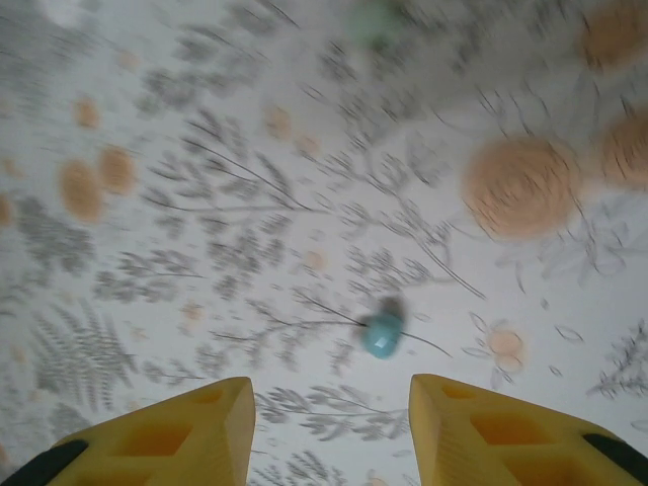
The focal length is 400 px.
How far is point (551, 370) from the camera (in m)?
0.161
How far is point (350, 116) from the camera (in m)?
0.167
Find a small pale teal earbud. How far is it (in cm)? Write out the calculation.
Position in the image: (381, 336)
Endpoints: (373, 356), (390, 314)
Size in pixels = √((390 − 373)² + (356 − 314)²) = 45 px
Actual size ≈ 2.0 cm
Distance = focal length × actual size / size in pixels = 400 × 2.0 / 45 = 17.8 cm
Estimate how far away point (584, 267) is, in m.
0.145
